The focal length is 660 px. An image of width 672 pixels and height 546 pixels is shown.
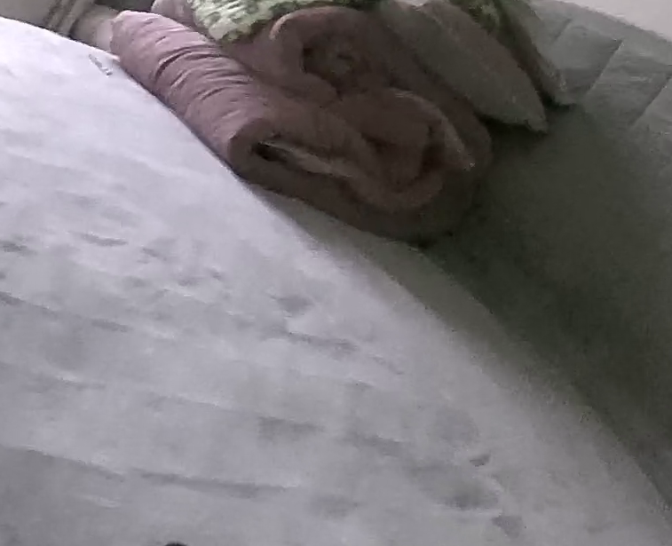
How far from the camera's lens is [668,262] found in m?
0.98

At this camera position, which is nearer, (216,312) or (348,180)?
(216,312)

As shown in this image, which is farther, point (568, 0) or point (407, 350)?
point (568, 0)

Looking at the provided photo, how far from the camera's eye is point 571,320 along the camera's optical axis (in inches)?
40.69

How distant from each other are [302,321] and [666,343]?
2.159ft

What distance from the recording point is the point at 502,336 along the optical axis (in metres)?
0.96

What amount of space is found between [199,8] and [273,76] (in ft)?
0.64

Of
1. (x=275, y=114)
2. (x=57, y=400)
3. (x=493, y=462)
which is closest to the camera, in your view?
(x=57, y=400)

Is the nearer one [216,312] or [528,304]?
[216,312]

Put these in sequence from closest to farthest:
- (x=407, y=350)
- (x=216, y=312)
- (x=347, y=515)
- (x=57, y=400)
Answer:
(x=57, y=400) → (x=347, y=515) → (x=216, y=312) → (x=407, y=350)

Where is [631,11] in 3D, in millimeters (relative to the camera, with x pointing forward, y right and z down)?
(1269, 657, -592)

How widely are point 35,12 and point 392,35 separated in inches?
62.10

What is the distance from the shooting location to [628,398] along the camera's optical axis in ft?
3.03

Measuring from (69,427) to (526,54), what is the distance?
3.603 feet

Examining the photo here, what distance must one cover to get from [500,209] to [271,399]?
89.7 cm

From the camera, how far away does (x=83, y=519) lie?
0.720 ft

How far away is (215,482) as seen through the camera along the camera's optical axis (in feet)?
0.95

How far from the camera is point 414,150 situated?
3.611 feet

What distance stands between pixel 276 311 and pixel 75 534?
0.33 m

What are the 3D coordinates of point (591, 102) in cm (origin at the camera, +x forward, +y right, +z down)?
(121.7, 50.8, -35.3)

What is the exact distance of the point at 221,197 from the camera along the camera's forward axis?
74.8 cm

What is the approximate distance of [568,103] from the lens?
123.9 centimetres

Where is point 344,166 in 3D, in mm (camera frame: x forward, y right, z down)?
(1020, 18, -164)
